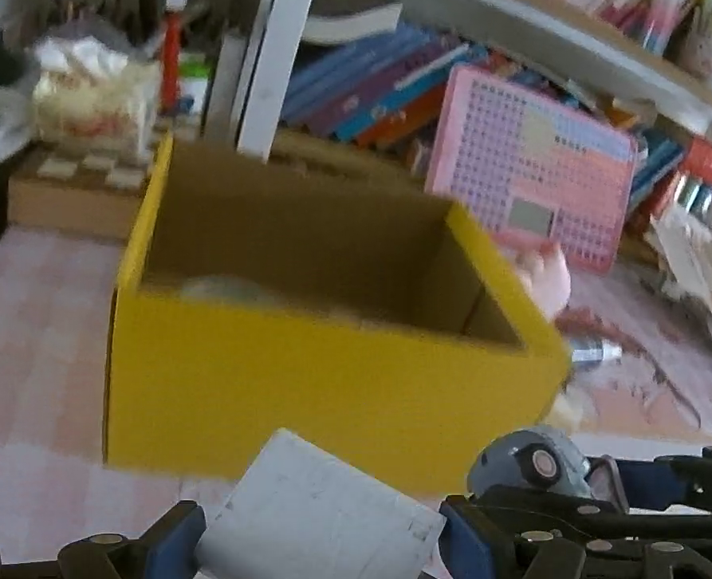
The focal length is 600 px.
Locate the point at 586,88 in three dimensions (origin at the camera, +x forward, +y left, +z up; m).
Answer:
(0.939, -0.398, 0.357)

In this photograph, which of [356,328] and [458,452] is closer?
[356,328]

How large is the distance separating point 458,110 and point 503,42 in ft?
0.934

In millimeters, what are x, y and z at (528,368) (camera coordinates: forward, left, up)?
(307, -92, -41)

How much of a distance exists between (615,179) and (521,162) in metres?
0.165

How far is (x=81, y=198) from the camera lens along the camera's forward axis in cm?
46.6

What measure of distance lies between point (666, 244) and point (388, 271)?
21.74 inches

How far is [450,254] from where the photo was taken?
47.6 cm

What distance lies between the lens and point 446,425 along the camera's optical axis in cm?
31.9

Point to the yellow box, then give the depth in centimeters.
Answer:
(325, 365), 28.1 centimeters

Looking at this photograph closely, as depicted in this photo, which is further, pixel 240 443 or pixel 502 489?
pixel 240 443

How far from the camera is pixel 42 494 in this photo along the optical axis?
26.5cm

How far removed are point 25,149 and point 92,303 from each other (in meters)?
0.218

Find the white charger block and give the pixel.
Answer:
(321, 551)

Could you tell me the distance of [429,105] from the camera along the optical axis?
2.599 ft

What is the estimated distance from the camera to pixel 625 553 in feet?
0.301

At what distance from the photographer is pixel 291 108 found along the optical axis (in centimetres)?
77.5

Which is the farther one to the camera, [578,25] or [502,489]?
[578,25]

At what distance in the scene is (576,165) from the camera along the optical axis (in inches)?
31.34
